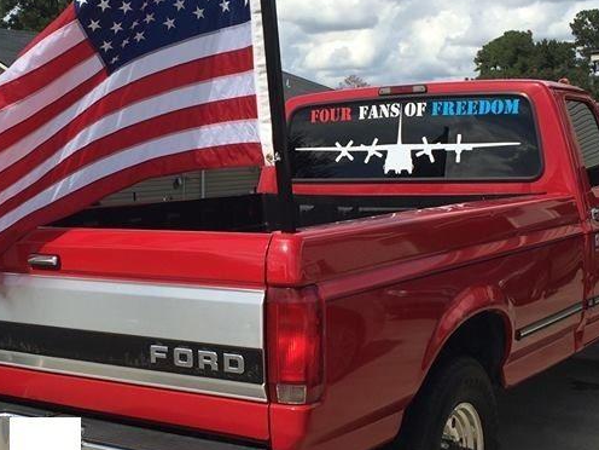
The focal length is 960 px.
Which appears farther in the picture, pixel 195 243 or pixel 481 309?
pixel 481 309

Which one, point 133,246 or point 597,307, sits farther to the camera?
point 597,307

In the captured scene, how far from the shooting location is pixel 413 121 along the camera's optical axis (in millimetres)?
5476

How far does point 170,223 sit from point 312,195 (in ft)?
3.71

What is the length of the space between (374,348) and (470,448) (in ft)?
3.19

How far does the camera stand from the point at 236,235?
2.98 metres

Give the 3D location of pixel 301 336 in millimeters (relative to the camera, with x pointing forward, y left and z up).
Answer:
(2844, -4, -331)

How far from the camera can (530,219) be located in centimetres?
428

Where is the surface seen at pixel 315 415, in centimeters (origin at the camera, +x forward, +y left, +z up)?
(290, -5, -57)

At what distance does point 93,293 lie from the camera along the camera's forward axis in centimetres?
320

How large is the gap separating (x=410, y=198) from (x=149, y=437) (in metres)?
2.67

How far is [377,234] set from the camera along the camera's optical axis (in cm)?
319

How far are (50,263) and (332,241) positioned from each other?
3.42 feet

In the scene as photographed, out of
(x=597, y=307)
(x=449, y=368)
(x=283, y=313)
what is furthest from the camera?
(x=597, y=307)

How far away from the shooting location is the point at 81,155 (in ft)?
11.1

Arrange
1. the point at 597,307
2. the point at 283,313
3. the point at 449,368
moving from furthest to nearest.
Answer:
the point at 597,307 > the point at 449,368 > the point at 283,313

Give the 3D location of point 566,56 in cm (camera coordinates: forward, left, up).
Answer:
(7745, -2095, 1326)

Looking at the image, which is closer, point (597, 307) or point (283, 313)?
point (283, 313)

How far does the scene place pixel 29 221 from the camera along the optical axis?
337cm

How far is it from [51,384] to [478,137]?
283 cm

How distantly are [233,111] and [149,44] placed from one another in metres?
0.38

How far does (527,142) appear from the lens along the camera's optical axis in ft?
16.7

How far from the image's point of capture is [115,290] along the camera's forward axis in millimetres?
3155
